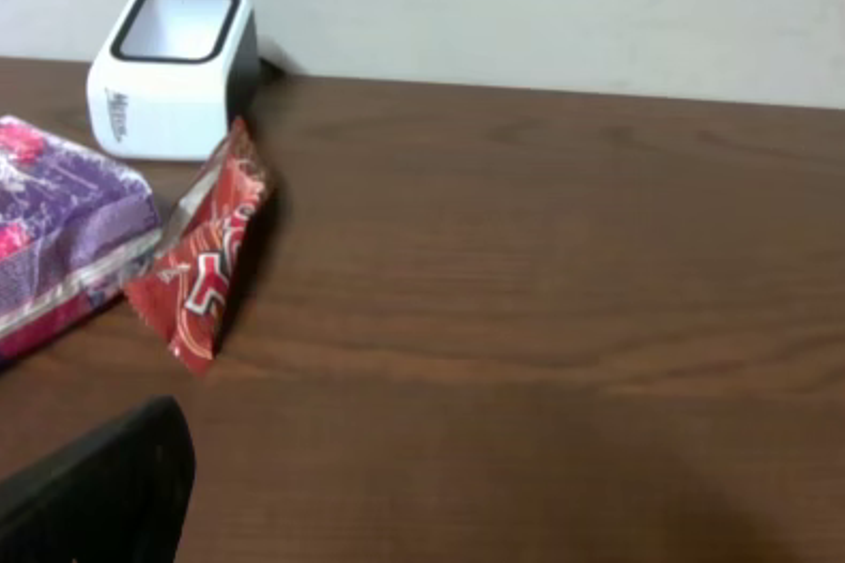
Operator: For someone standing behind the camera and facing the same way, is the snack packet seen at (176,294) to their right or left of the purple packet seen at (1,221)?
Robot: right
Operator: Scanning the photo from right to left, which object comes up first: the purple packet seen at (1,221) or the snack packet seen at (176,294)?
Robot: the snack packet
